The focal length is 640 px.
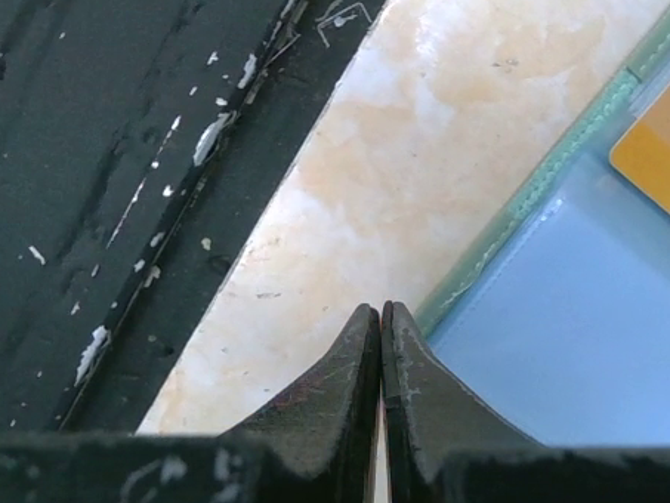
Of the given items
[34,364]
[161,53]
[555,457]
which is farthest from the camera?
[34,364]

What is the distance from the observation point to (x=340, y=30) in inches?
5.80

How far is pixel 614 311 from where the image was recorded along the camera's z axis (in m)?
0.154

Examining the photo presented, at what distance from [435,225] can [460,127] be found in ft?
0.081

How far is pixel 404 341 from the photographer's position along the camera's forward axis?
4.54 inches

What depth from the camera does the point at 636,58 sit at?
0.144m

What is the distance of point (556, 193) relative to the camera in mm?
148

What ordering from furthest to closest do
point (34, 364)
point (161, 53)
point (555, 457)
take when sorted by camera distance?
point (34, 364) > point (161, 53) > point (555, 457)

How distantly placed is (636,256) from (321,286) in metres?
0.078

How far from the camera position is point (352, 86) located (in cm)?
14.8

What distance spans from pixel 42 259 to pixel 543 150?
0.124 meters

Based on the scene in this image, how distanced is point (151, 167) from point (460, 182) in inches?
2.90

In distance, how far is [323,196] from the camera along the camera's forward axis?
15.7cm

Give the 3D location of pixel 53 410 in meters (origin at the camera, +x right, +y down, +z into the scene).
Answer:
(-0.072, 0.041, 0.173)

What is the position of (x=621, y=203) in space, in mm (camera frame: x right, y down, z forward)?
(69, -11, 147)

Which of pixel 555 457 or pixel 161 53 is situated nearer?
pixel 555 457

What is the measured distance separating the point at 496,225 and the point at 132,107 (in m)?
0.090

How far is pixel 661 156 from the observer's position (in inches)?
5.53

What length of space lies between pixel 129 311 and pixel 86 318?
0.010 meters

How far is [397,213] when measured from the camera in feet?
0.516

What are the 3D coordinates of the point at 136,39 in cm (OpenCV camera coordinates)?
(-4.4, -4.7, 14.5)

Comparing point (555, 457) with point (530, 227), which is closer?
point (555, 457)
